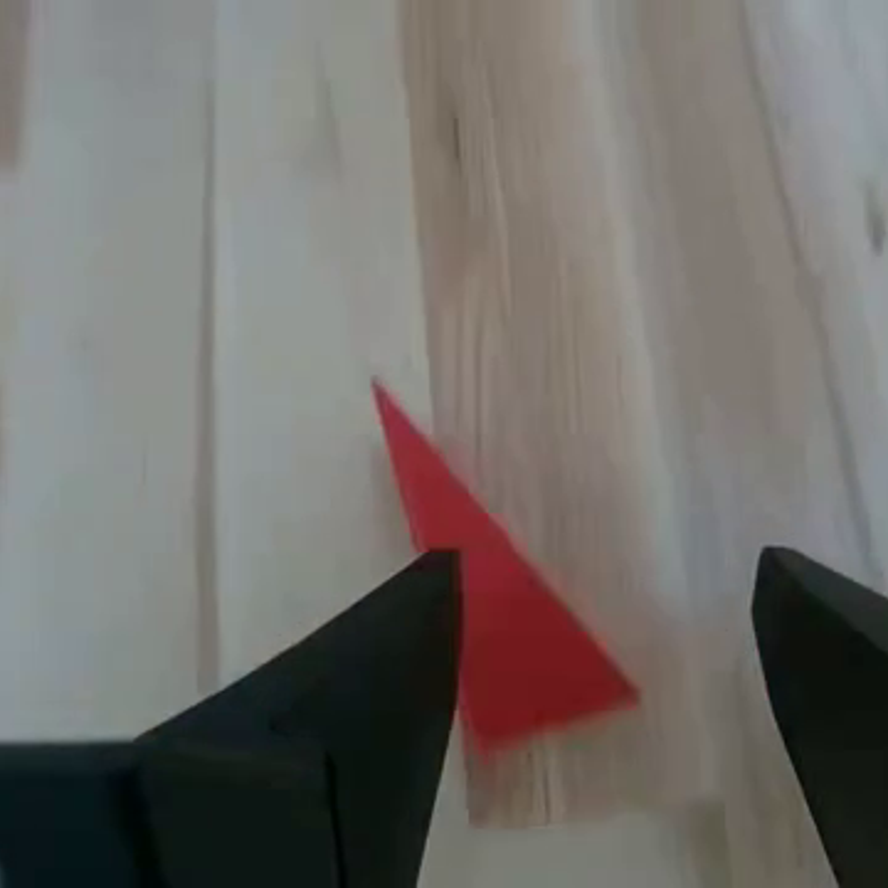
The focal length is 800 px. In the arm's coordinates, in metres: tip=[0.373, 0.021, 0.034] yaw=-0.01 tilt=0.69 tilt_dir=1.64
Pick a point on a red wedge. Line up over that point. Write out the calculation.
Red wedge: pixel (492, 605)
Going straight down, the gripper lands at: (613, 620)
Offset right in the image ~ -0.021 m
Offset up in the image ~ 0.003 m
Image right, in the arm's axes = (cos(yaw), sin(yaw)) = (cos(-0.01), sin(-0.01)) = (1.000, -0.010)
Image up, in the arm's axes = (-sin(yaw), cos(yaw)) = (0.010, 1.000)
Move = offset right * image right + offset up * image up = -0.021 * (1.000, -0.010) + 0.003 * (0.010, 1.000) = (-0.021, 0.003) m
Goal = tip + move = (0.373, 0.021) + (-0.021, 0.003) = (0.352, 0.024) m
Distance to move = sqrt((-0.021)**2 + 0.003**2) = 0.021 m
Lined up before moving (within 0.02 m)? 0.021 >= 0.02, so no
